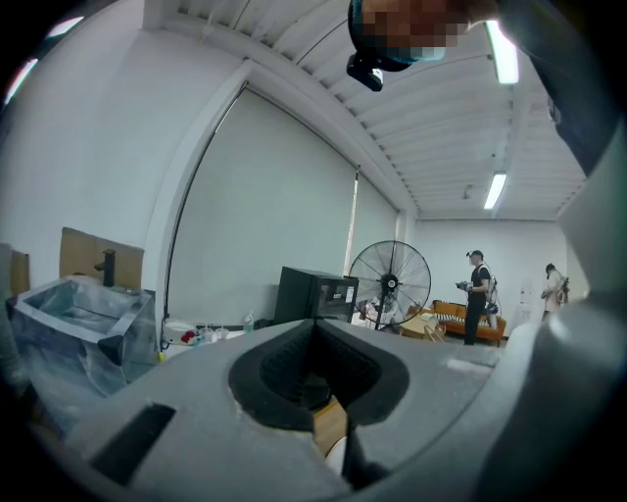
Do you think the surface at x=444, y=256 or the surface at x=312, y=162 is closer to the camera?
Answer:
The surface at x=312, y=162.
Can you tell me which is farther away, the surface at x=182, y=278 or the surface at x=430, y=178?
Answer:
The surface at x=430, y=178.
Is the surface at x=248, y=229 nearer to the camera than the surface at x=423, y=315, or the other way round?
Answer:
The surface at x=248, y=229.
